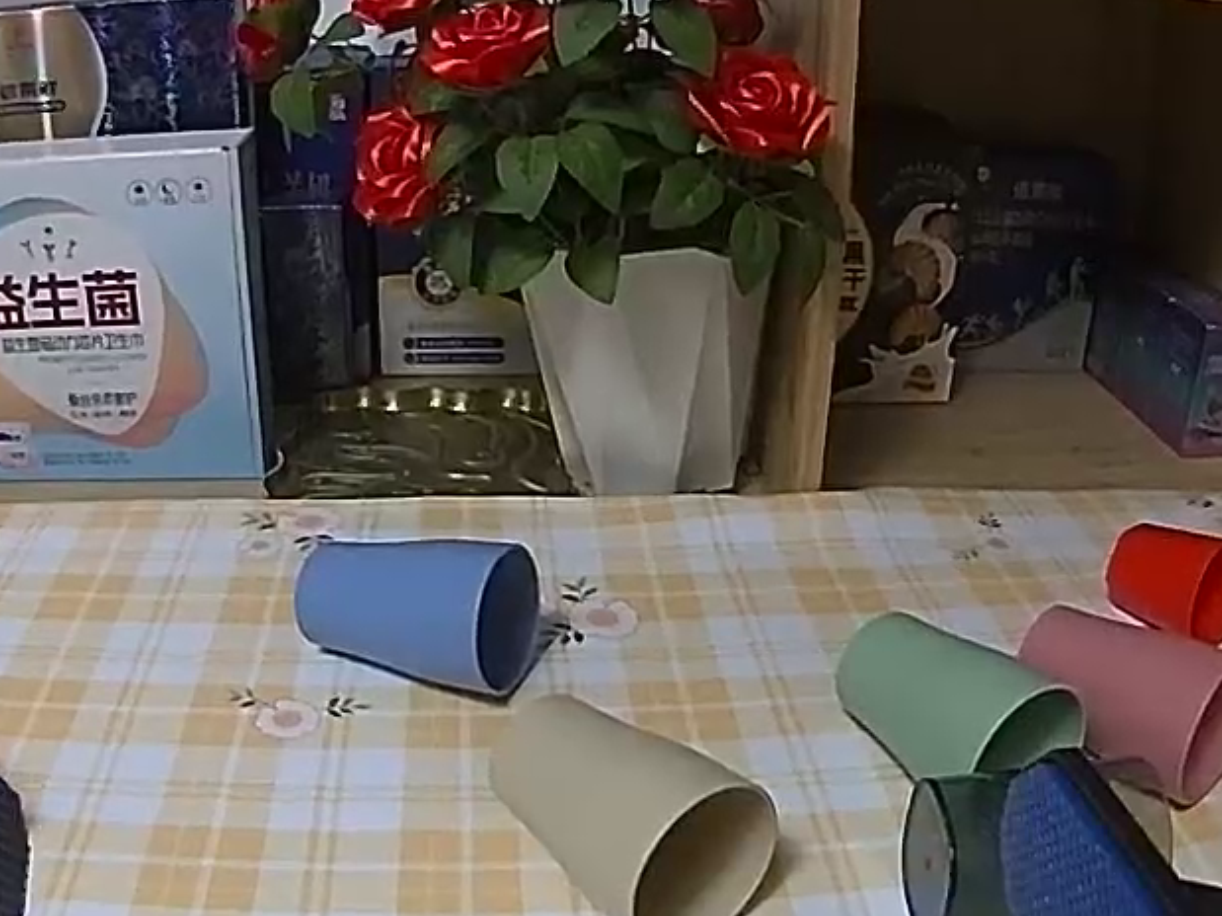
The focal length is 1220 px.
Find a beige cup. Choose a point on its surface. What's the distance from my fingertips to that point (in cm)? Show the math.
Where the fingertips would meet: pixel (506, 732), depth ≈ 13.1 cm
Beige cup: pixel (618, 828), depth ≈ 40.5 cm
Forward = object depth - fingertip depth = 40.5 - 13.1 = 27.4 cm
Right of the fingertips ≈ 3.8 cm
Down from the fingertips ≈ 10.8 cm
Distance = √(forward² + right² + down²) = √(27.4² + 3.8² + 10.8²) = 29.7 cm
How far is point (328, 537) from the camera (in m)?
0.711
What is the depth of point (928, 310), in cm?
92.5
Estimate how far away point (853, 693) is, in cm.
52.4
